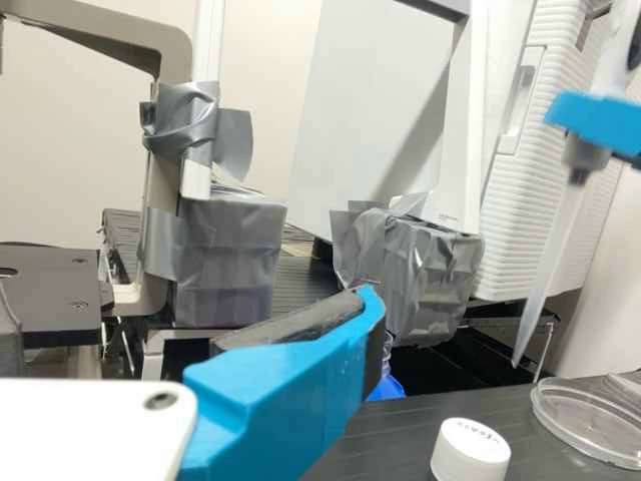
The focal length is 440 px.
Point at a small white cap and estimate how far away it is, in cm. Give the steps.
Pixel: (471, 449)
Endpoints: (433, 448), (510, 448)
Size in pixels = 510 − 433 = 77 px
Physical size ≈ 4.2 cm
Depth = focal length × physical size / size in pixels = 440 × 4.2 / 77 = 24.0 cm
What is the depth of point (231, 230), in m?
0.367
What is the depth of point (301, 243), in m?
0.837
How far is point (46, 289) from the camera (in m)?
0.336
